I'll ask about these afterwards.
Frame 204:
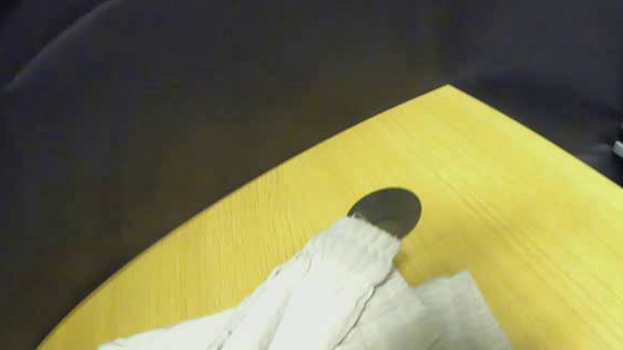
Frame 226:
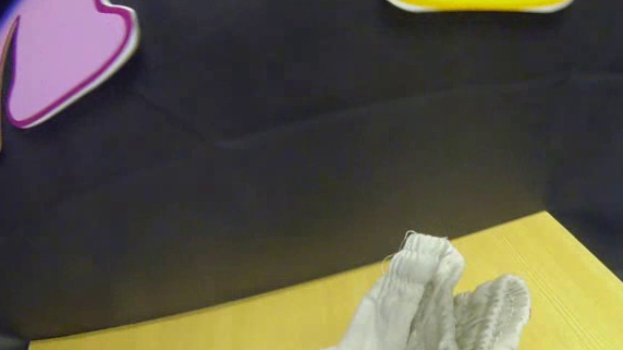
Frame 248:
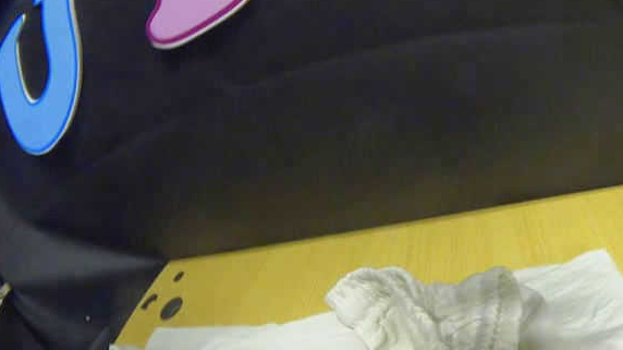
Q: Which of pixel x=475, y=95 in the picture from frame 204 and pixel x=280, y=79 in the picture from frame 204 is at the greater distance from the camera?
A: pixel x=475, y=95 in the picture from frame 204
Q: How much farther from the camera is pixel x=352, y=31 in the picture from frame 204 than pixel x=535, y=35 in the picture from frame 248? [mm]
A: 56 millimeters
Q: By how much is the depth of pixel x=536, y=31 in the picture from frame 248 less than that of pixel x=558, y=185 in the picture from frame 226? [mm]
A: 118 millimeters
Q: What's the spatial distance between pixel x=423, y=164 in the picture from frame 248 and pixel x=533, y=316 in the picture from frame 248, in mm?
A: 195 millimeters
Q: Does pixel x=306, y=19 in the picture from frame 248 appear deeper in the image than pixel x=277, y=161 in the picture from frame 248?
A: no
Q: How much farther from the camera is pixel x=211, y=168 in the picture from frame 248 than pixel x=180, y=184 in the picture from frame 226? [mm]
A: 104 millimeters
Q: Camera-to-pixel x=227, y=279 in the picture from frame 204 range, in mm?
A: 258 millimeters
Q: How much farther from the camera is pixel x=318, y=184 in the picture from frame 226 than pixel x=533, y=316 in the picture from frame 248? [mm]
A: 130 millimeters
